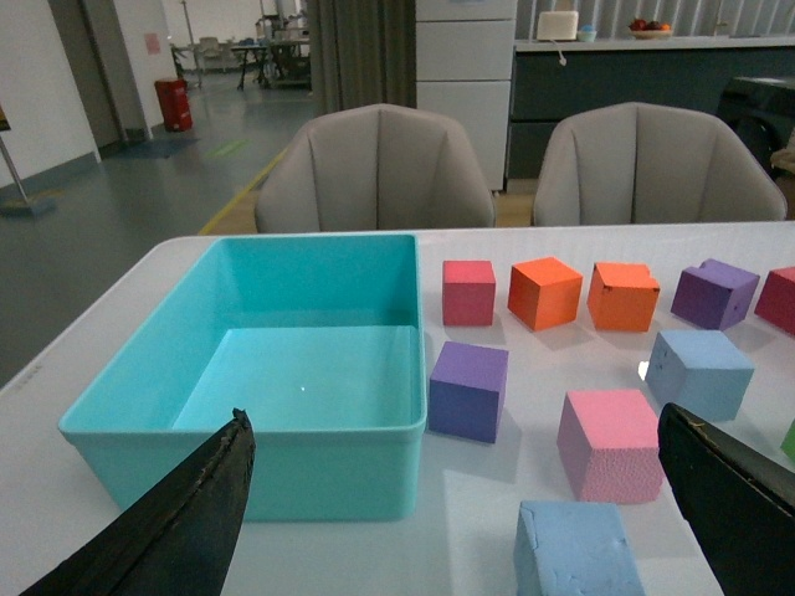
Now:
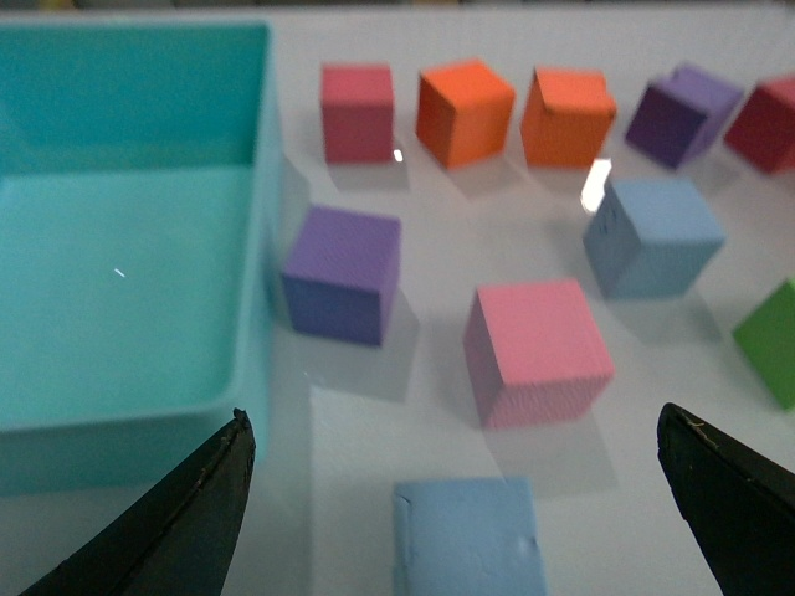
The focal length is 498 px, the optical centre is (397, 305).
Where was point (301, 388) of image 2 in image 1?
[436, 468]
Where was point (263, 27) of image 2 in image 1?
[411, 236]
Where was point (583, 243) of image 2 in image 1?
[645, 381]
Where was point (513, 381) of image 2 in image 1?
[599, 448]
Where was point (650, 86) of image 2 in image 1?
[683, 271]
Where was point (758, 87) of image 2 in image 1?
[771, 273]
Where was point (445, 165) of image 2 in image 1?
[532, 328]
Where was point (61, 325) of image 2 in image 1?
[265, 420]
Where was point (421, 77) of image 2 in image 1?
[513, 268]
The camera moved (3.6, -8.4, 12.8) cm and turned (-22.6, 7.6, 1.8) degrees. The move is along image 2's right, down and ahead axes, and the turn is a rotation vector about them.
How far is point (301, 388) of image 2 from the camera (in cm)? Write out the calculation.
Same point in image 1: (436, 468)
Lens distortion: small
With the camera's turn undone = (436, 468) rotated by (22.6, -7.6, -1.8) degrees = (371, 265)
Shift in y = 265 - 388 = -123 px
Pixels from centre = 265 - 305 = -40 px
Depth = (focal length * move down - pixels from centre * move ahead) / shift = (498 * (-8.4) - (-40) * 12.8) / (-123) = (-4183.2 - (-512)) / (-123) = -3671.2 / (-123) = 29.8 cm
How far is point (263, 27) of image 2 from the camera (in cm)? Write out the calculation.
Same point in image 1: (411, 236)
Lens distortion: small
With the camera's turn undone = (411, 236) rotated by (22.6, -7.6, -1.8) degrees = (335, 11)
Shift in x = 335 - 263 = 72 px
Pixels from centre = 335 - 397 = -62 px
Depth = (focal length * move right - pixels from centre * move ahead) / shift = (498 * 3.6 - (-62) * 12.8) / 72 = (1792.8 - (-793.6)) / 72 = 2586.4 / 72 = 35.9 cm
